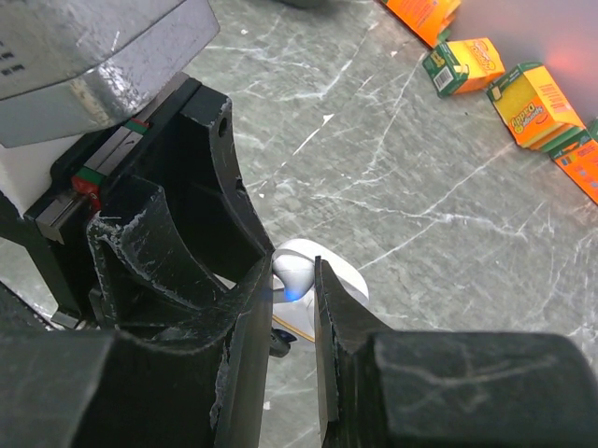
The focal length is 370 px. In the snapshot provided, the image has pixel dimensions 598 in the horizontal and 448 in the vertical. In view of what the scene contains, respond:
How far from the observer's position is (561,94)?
609 mm

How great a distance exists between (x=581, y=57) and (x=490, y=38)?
0.15 m

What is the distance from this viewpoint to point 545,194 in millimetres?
631

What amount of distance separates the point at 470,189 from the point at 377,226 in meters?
0.19

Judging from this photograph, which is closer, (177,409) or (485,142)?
(177,409)

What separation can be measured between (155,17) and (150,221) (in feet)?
0.19

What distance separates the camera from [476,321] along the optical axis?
0.51 meters

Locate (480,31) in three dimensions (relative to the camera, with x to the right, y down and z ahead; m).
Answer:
(0.313, -0.341, 0.651)

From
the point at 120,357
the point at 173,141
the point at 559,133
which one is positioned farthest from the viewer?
the point at 559,133

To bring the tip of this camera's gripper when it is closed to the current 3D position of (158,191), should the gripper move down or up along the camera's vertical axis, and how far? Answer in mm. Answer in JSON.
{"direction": "up", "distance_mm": 27}

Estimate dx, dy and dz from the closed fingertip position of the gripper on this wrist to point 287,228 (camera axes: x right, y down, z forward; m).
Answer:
(-0.018, -0.010, 0.317)

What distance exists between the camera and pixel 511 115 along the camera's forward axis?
2.076 feet

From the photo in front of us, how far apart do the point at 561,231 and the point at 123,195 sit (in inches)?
27.75

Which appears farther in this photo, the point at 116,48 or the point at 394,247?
the point at 394,247

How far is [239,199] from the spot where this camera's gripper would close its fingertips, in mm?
40

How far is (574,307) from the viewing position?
57.5cm

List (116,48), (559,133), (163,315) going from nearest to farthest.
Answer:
(116,48) → (163,315) → (559,133)

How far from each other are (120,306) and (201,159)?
0.06 meters

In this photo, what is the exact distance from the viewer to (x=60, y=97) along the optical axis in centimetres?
6.2

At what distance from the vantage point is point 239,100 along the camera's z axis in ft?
1.64

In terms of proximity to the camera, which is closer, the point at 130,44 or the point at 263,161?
the point at 130,44

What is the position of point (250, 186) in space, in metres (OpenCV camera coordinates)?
(-0.070, -0.045, 0.468)

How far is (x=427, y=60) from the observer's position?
24.51 inches

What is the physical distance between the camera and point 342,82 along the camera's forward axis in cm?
56.6

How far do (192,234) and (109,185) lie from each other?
0.08 meters

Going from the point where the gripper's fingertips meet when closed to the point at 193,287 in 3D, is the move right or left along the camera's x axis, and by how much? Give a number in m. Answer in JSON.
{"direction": "left", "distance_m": 0.036}

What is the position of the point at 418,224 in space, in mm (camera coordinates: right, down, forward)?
(162, 4, 530)
